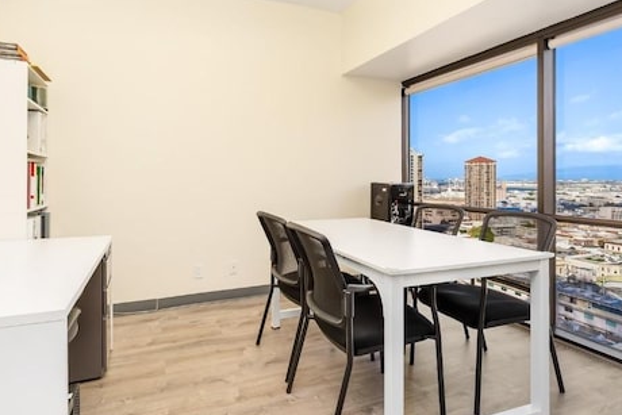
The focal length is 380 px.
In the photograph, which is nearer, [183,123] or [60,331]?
[60,331]

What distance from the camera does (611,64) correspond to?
98.4 inches

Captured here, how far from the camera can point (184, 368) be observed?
2447mm

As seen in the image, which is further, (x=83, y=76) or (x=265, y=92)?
(x=265, y=92)

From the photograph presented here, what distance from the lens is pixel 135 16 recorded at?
3.22m

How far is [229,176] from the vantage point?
364 cm

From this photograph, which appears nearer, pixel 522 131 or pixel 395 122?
pixel 522 131

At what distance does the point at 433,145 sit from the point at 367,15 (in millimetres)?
1518

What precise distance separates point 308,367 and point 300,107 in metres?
2.48

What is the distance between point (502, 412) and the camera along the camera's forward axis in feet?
6.09

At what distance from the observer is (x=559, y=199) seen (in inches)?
111

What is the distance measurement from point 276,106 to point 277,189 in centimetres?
84

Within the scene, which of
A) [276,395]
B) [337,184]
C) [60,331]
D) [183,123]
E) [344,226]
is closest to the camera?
[60,331]

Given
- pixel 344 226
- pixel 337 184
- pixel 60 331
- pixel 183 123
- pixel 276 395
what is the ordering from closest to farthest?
pixel 60 331
pixel 276 395
pixel 344 226
pixel 183 123
pixel 337 184

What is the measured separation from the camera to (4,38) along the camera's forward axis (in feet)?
9.44

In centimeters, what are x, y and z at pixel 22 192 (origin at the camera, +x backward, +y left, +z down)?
(-235, 178, -10)

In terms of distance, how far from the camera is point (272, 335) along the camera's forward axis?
2.93m

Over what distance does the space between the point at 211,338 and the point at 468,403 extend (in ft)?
5.65

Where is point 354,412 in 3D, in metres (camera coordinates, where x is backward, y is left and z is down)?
(-2.01, -0.22, 1.02)

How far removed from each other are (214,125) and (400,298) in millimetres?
2599

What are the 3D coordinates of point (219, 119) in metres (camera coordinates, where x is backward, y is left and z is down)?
(-3.56, 0.86, -0.84)

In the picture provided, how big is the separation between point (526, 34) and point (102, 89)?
11.4 feet

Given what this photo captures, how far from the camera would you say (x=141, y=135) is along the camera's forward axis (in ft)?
10.9
